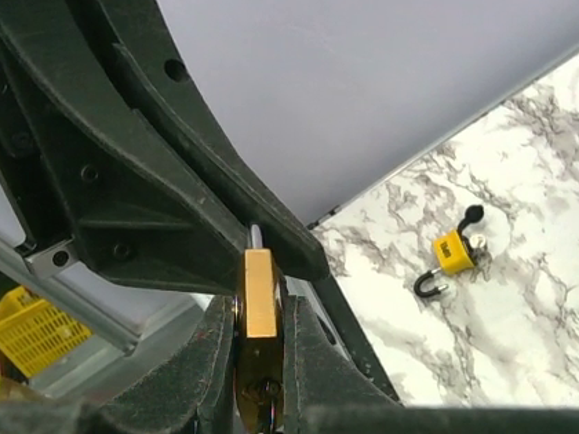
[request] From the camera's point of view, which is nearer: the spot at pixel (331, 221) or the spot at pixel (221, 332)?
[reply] The spot at pixel (221, 332).
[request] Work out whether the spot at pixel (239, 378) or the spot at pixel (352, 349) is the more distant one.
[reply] The spot at pixel (352, 349).
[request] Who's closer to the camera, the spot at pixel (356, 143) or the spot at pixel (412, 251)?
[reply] The spot at pixel (412, 251).
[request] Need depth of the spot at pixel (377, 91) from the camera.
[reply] 76.3 centimetres.
